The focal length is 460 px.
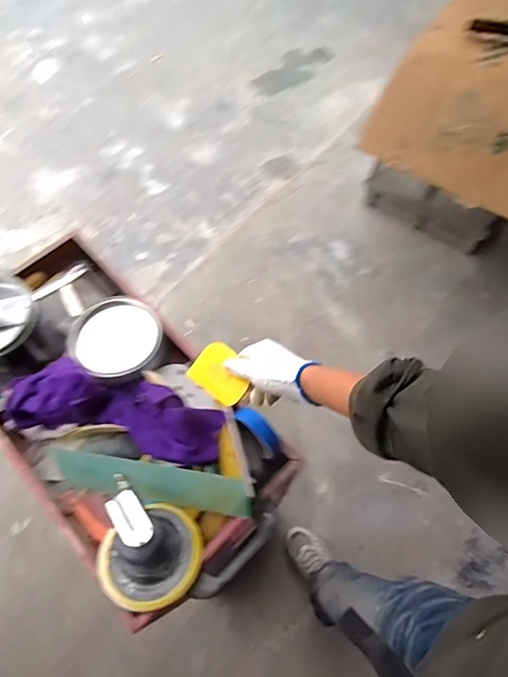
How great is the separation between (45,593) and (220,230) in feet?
4.37

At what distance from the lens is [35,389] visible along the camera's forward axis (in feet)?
2.39

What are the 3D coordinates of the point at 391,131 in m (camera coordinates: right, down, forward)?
(0.403, -0.609, 1.348)

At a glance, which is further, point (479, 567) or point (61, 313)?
point (479, 567)

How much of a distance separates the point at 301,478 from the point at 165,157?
1.37 metres

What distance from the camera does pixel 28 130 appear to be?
2162 millimetres

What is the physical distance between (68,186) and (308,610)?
182.5cm

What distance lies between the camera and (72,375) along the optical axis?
2.409 feet

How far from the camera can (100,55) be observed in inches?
86.96

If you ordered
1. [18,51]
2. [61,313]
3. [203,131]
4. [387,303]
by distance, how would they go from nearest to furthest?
[61,313] < [387,303] < [203,131] < [18,51]

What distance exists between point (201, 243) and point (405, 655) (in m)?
1.48

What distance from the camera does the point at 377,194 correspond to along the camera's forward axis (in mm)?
1759

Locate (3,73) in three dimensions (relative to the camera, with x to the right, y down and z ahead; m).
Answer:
(-1.185, -1.257, 2.175)

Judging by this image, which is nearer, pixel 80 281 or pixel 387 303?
pixel 80 281

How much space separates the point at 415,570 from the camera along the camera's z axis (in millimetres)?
1290

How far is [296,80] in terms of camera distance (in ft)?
7.00

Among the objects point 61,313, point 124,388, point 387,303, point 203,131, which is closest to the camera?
point 124,388

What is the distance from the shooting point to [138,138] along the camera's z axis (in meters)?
2.00

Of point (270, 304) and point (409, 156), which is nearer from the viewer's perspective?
point (409, 156)

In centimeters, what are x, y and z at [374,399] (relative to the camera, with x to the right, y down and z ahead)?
(12.0, 6.0, 45.7)

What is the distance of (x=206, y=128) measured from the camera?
6.322ft

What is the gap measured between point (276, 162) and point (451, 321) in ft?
3.17

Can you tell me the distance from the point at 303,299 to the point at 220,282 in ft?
1.11
